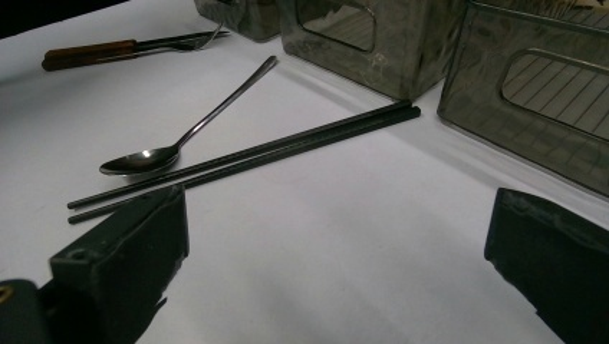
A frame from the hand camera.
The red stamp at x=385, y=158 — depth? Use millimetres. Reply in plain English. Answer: This image doesn't seem to have a red stamp in it.
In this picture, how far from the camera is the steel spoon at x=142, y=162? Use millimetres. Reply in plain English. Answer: The steel spoon at x=142, y=162 appears at a camera distance of 206 millimeters.
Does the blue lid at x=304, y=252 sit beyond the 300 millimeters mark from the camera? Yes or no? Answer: This image doesn't seem to have a blue lid in it.
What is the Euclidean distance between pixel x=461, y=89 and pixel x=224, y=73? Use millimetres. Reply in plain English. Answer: Between pixel x=461, y=89 and pixel x=224, y=73, the distance is 207 millimeters.
